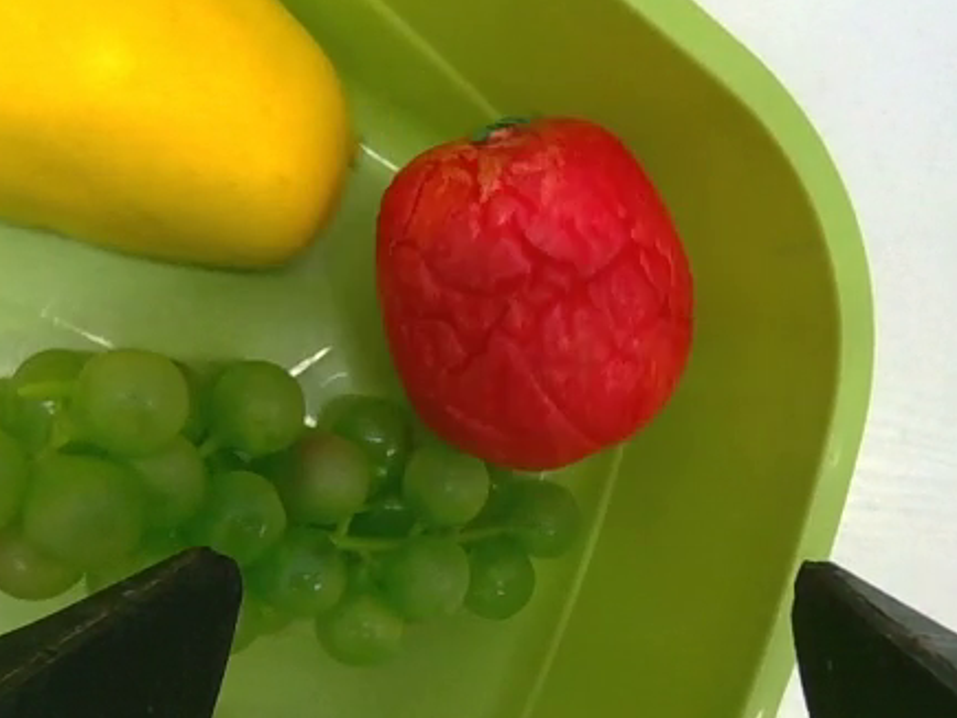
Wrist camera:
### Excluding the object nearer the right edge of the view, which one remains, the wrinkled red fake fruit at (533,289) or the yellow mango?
The yellow mango

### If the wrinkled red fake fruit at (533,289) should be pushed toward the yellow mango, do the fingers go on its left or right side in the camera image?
Right

